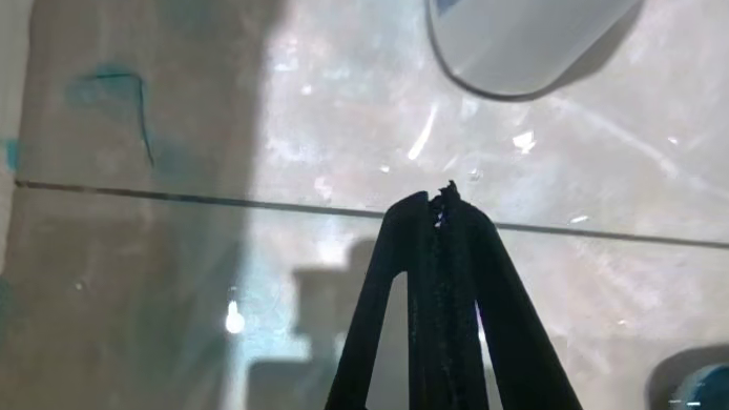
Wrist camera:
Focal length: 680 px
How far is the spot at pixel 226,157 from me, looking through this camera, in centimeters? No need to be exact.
26 cm

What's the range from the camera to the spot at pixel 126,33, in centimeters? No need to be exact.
27 cm

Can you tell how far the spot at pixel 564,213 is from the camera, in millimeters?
272 mm

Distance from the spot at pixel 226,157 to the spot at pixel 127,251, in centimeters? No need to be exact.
5 cm

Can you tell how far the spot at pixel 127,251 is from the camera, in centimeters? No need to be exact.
25 cm

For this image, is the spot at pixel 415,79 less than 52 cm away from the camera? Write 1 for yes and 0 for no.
1

